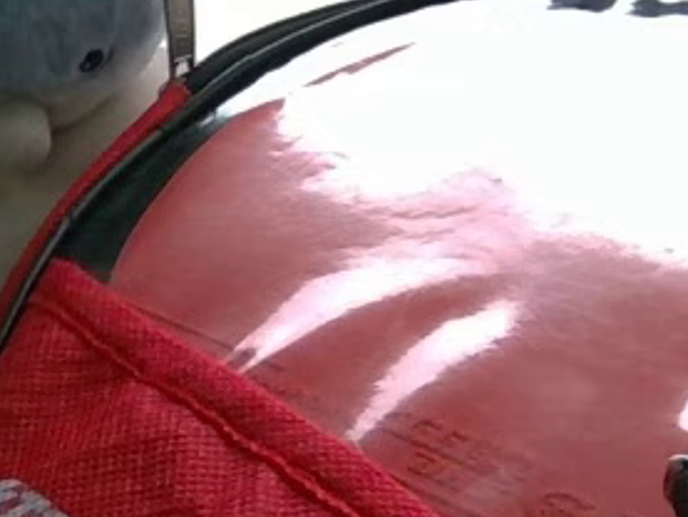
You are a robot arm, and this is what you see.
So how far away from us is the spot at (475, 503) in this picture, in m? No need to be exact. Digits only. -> 0.13
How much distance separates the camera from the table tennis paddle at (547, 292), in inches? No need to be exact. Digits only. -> 6
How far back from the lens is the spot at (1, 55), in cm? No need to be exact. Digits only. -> 19
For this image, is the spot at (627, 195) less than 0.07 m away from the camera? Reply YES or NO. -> NO.
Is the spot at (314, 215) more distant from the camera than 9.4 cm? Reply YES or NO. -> YES.
